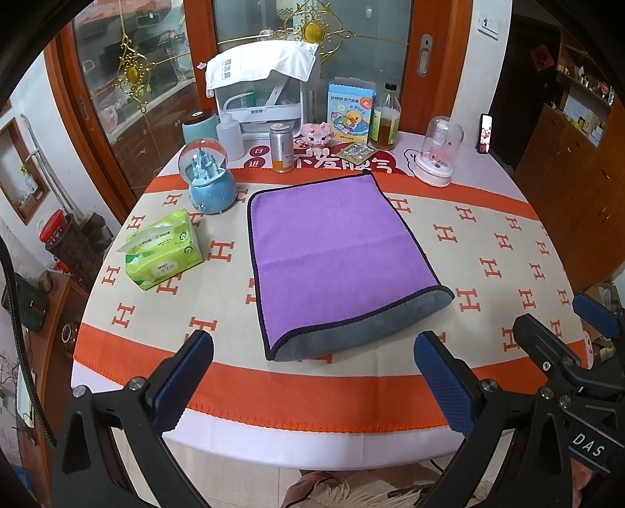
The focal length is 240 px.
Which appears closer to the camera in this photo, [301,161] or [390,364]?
[390,364]

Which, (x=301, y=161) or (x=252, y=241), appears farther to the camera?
(x=301, y=161)

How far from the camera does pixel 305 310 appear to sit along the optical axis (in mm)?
342

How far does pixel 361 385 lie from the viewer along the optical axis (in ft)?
0.93

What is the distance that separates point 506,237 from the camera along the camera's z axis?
433 mm

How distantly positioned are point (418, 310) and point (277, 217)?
0.29 meters

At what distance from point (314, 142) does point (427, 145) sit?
10.99 inches

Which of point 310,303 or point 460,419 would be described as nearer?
point 460,419

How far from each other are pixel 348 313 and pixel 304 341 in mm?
80

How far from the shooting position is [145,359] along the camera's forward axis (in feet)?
0.96

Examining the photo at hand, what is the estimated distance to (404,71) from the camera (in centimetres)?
54.5

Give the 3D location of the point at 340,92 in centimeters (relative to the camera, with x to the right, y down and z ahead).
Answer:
(7.7, -45.4, 51.3)

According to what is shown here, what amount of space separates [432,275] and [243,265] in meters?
0.32

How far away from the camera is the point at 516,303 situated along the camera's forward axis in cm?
33.9

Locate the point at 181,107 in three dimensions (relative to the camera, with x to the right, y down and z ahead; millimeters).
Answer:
(-840, -1021, 1146)

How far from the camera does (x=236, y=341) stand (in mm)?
318

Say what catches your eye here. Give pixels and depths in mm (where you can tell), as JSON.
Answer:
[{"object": "pink glass dome", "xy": [438, 152]}, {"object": "round table", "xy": [508, 250], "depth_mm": 411}, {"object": "green tissue pack", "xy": [164, 250], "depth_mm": 335}, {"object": "can", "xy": [282, 147], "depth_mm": 483}, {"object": "blue snow globe", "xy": [209, 180], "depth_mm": 406}, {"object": "purple towel", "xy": [336, 250], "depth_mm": 401}]

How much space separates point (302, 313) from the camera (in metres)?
0.34
